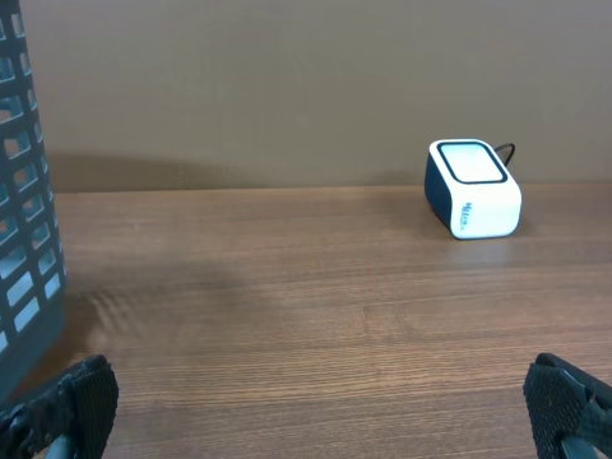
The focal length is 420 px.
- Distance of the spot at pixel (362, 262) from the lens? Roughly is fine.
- 45cm.
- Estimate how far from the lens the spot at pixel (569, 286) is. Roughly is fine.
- 41cm.
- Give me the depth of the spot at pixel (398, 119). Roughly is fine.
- 60cm.
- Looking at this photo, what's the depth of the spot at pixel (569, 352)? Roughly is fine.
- 33cm.
